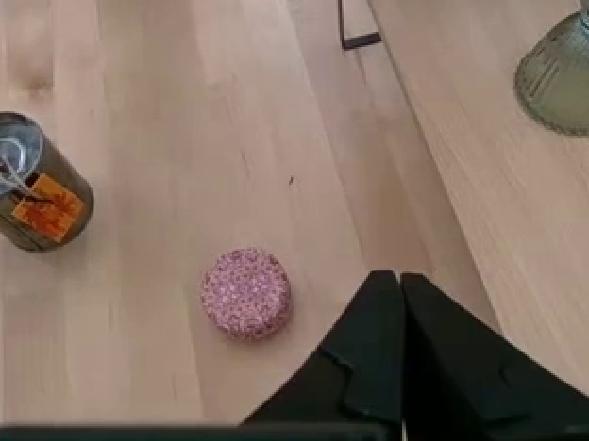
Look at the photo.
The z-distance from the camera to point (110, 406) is 45.1cm.
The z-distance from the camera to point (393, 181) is 50.3cm.
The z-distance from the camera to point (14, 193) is 44.2cm.
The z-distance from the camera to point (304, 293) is 47.1cm.
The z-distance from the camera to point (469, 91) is 36.1cm.
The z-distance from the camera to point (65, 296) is 49.5cm.
